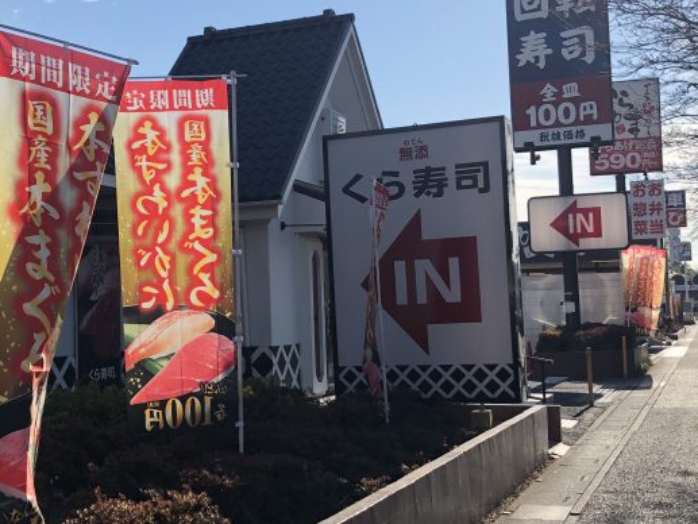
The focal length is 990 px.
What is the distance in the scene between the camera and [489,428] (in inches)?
460

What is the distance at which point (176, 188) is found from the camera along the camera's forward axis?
7.71 m

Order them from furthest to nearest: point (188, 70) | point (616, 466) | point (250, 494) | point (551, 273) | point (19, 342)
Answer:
point (551, 273)
point (188, 70)
point (616, 466)
point (250, 494)
point (19, 342)

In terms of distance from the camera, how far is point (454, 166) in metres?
13.1

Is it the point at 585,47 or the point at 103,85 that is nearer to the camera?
the point at 103,85

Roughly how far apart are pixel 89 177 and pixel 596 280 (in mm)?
30072

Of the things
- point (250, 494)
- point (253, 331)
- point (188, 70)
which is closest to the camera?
point (250, 494)

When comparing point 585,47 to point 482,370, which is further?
point 585,47

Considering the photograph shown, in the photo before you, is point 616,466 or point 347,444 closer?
point 347,444

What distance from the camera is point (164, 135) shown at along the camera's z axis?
7.72 meters

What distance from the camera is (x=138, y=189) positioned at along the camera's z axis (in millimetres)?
7590

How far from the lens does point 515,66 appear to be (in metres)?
20.4

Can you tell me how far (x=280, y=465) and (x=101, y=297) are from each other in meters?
7.59

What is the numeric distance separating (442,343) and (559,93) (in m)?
8.81

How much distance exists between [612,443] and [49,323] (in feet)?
36.0

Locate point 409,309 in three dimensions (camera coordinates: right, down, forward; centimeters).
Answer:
(77, 62, 1305)

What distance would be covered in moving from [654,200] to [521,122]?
16.6 meters

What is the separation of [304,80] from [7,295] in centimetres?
1298

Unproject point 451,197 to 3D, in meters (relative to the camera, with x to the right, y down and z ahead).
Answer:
(1.30, -0.83, 13.07)

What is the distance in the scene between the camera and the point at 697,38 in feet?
39.2

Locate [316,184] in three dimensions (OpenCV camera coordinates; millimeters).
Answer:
(-576, -1348, 17295)

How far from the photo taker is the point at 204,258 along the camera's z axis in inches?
305

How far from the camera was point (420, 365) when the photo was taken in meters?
13.1
